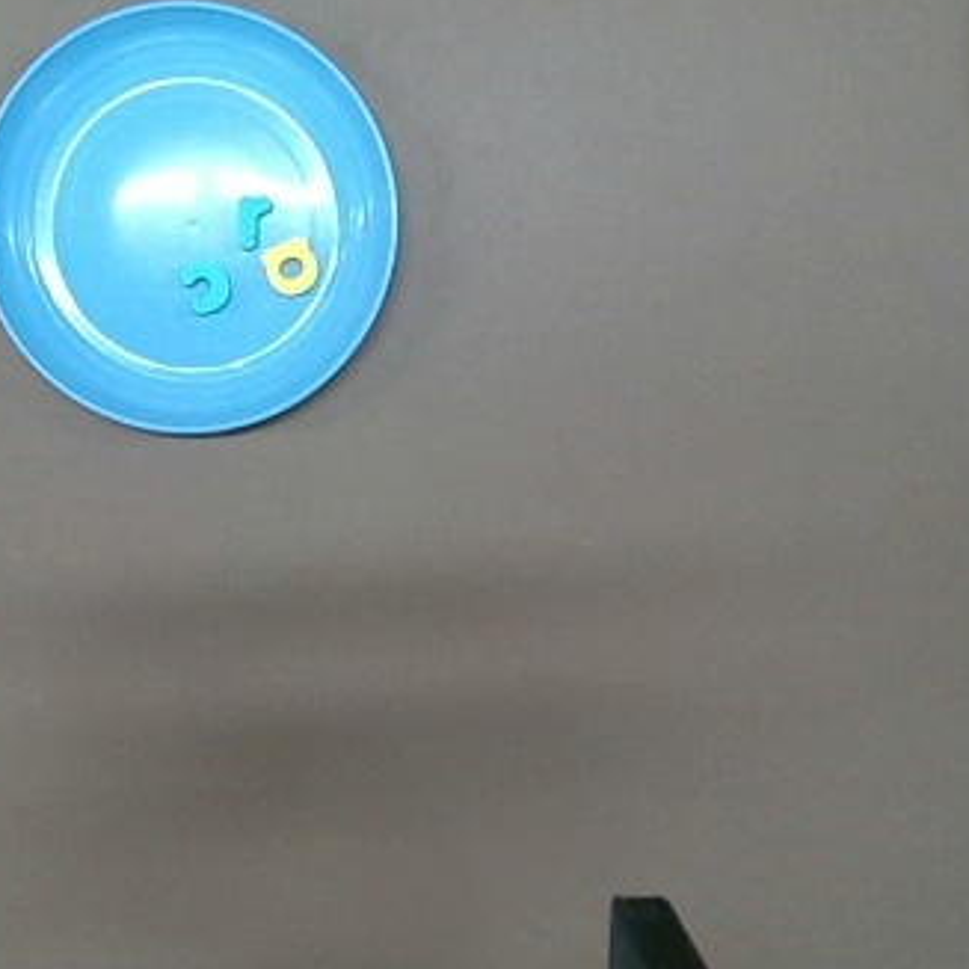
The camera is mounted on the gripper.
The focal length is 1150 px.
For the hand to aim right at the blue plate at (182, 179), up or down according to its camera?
up
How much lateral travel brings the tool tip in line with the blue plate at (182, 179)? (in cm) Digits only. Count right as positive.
-6.9
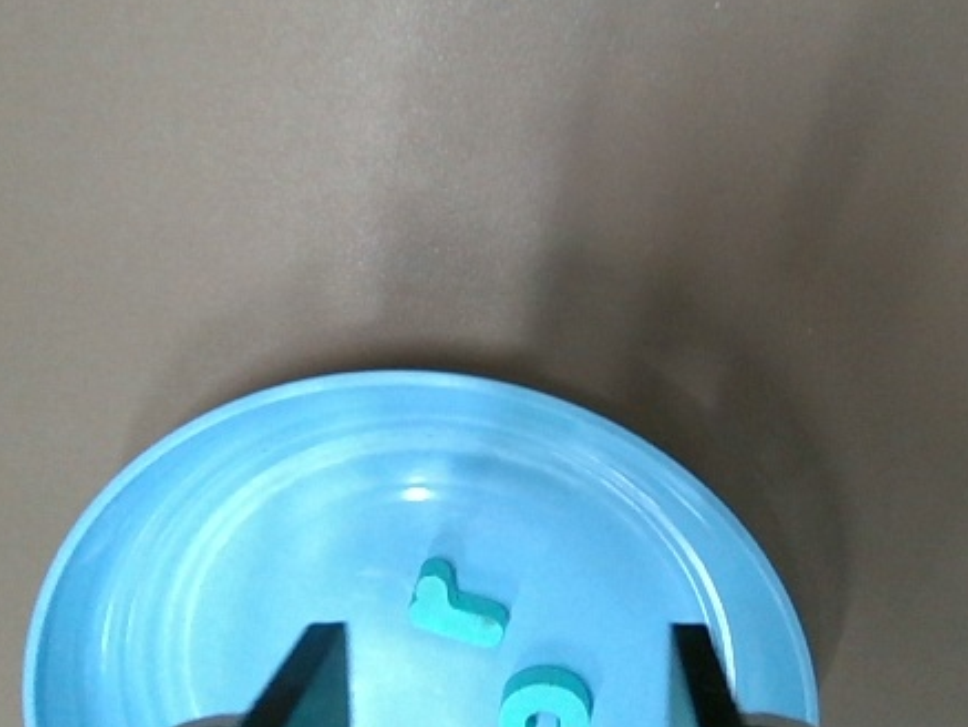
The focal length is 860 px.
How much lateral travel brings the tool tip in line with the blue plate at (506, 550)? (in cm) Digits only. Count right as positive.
-0.3
